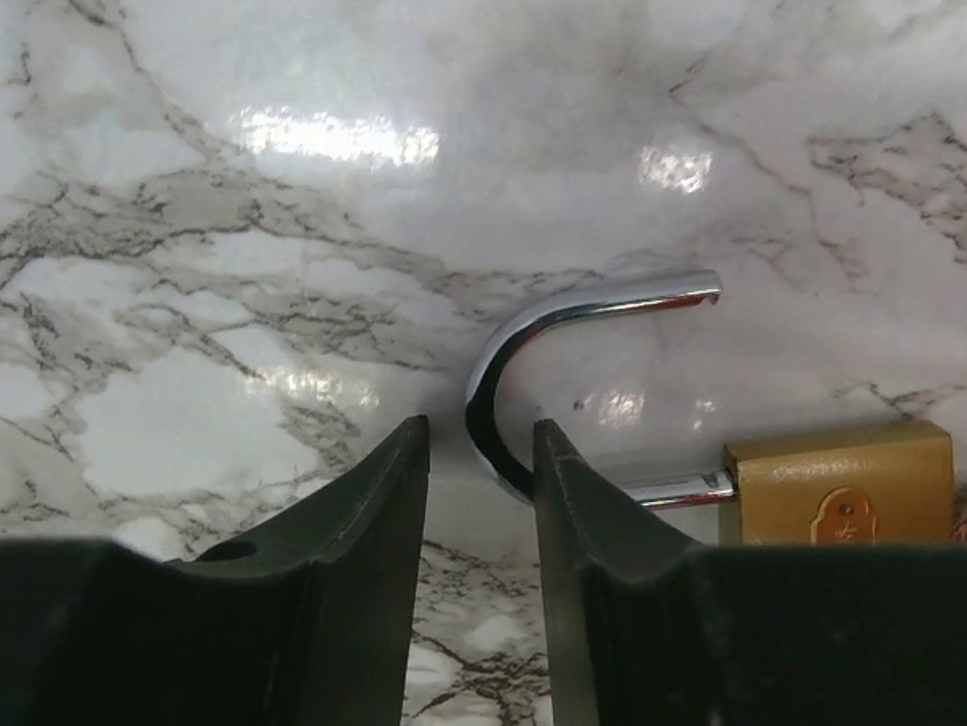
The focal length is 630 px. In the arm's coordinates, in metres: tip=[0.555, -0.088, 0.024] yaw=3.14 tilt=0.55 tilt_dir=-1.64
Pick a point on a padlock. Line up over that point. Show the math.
Padlock: pixel (876, 485)
Going straight down, the gripper lands at: (479, 428)
Gap right in the image: about 0.092 m
Gap up in the image: about -0.012 m
Image right, in the arm's axes = (cos(yaw), sin(yaw)) = (cos(3.14), sin(3.14)) = (-1.000, 0.002)
Image up, in the arm's axes = (-sin(yaw), cos(yaw)) = (-0.002, -1.000)
Move = gap right * image right + gap up * image up = 0.092 * (-1.000, 0.002) + (-0.012) * (-0.002, -1.000) = (-0.092, 0.012) m
Goal = tip + move = (0.555, -0.088) + (-0.092, 0.012) = (0.463, -0.076) m
Length of the move = sqrt((-0.092)^2 + 0.012^2) = 0.093 m
Already lined up (within 0.02 m)? 0.093 >= 0.02, so no
